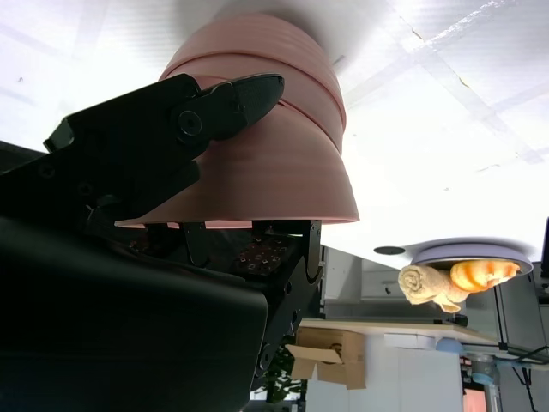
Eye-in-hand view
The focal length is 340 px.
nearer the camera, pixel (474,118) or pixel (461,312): pixel (474,118)
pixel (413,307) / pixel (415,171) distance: 147 centimetres
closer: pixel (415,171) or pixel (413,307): pixel (415,171)
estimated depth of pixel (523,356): 169 centimetres
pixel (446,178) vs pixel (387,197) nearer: pixel (446,178)
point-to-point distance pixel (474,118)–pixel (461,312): 159 centimetres
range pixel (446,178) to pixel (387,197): 8 centimetres
